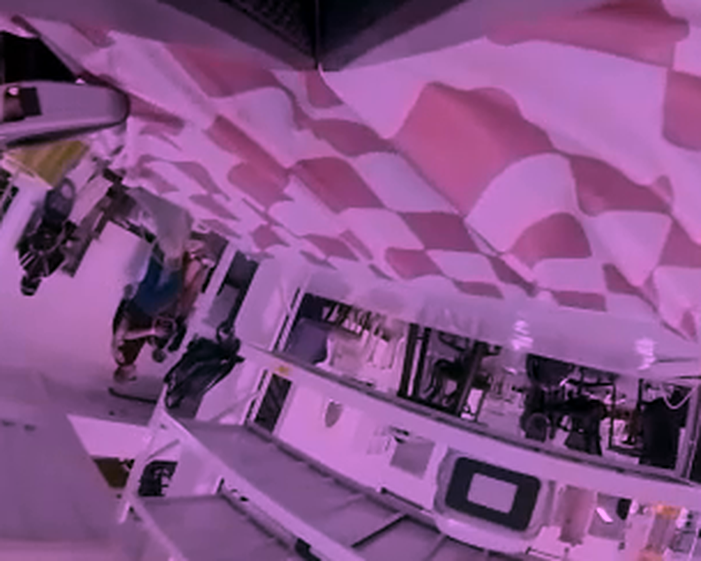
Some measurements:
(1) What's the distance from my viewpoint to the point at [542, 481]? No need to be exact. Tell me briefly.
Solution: 0.8 metres, roughly.
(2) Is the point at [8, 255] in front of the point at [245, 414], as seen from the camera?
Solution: no
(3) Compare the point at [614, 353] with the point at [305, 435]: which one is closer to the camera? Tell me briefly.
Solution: The point at [614, 353] is closer.
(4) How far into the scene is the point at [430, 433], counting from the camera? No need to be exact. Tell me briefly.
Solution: About 0.9 metres from the camera.
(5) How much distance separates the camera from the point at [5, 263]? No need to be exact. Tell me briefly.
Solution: I'd say 3.3 metres.
